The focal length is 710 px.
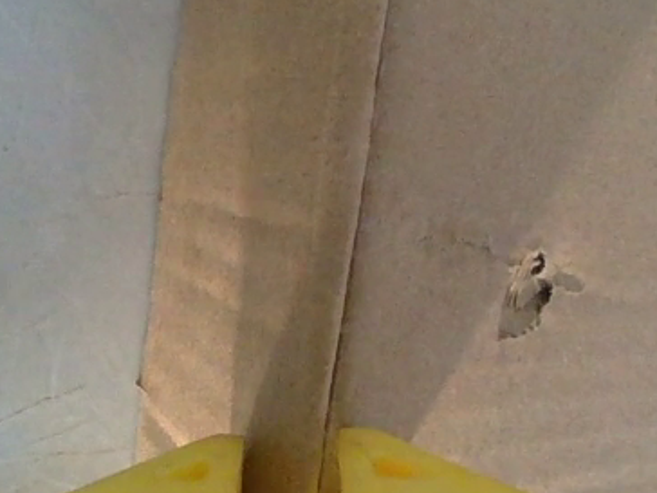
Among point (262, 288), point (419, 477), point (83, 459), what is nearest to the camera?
point (419, 477)

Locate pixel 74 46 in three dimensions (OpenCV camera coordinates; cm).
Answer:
(-4.1, -3.3, 11.1)

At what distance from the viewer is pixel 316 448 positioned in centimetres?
9.2

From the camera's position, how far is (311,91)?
0.094 metres

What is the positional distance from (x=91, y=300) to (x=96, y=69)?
0.128ft

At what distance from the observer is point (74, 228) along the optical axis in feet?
0.380

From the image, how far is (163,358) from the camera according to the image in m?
0.122

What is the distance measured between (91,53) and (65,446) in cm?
6.7

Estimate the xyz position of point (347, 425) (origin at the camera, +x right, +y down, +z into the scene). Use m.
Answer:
(0.002, 0.024, 0.098)

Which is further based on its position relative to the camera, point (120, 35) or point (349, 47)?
point (120, 35)

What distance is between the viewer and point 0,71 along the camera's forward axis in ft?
0.344

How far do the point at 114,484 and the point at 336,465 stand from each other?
0.027 m

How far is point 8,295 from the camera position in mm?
111

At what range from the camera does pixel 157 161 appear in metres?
0.122

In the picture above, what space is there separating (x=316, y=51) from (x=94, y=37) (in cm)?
4.2

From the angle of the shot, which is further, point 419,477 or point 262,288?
point 262,288

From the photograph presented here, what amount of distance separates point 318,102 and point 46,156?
0.158ft

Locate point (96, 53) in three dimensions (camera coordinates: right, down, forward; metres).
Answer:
(-0.038, -0.032, 0.113)

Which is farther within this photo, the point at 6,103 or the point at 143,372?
the point at 143,372

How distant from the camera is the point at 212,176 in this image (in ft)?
0.367

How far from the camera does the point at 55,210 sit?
0.372 feet

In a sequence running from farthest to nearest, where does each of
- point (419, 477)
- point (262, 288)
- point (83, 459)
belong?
1. point (83, 459)
2. point (262, 288)
3. point (419, 477)

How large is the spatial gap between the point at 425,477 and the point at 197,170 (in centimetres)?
6.1
